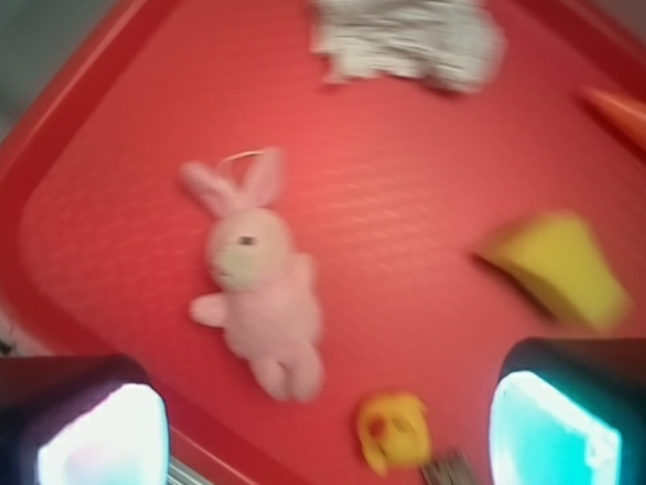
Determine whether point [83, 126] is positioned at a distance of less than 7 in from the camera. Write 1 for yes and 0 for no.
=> 0
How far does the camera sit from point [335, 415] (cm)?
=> 23.1 cm.
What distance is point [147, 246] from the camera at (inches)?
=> 8.8 in.
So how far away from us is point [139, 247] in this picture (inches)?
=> 8.8 in.
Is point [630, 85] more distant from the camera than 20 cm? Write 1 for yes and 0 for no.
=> 1
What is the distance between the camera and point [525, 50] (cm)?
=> 26.0 cm.
